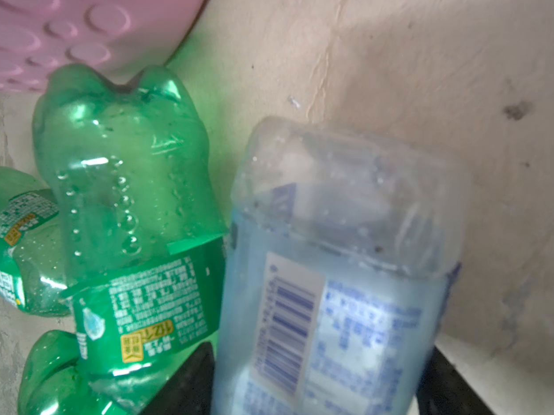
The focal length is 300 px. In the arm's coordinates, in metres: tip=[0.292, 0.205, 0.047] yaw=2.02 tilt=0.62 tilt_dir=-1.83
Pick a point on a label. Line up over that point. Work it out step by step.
Label: at (147, 312)
Spot straight below the gripper: (310, 364)
Gap right in the picture ≈ -0.053 m
Gap up in the picture ≈ 0.012 m
Picture right, in the arm's axes = (cos(yaw), sin(yaw)) = (cos(2.02), sin(2.02)) = (-0.434, 0.901)
Picture up, in the arm's axes = (-sin(yaw), cos(yaw)) = (-0.901, -0.434)
Move = gap right · picture right + gap up · picture up = -0.053 · (-0.434, 0.901) + 0.012 · (-0.901, -0.434) = (0.012, -0.053) m
Goal = tip + move = (0.292, 0.205) + (0.012, -0.053) = (0.304, 0.152) m
Length of the move = √(0.012² + (-0.053)²) = 0.054 m
Lined up to begin with (within 0.02 m)? 0.054 ≥ 0.02, so no
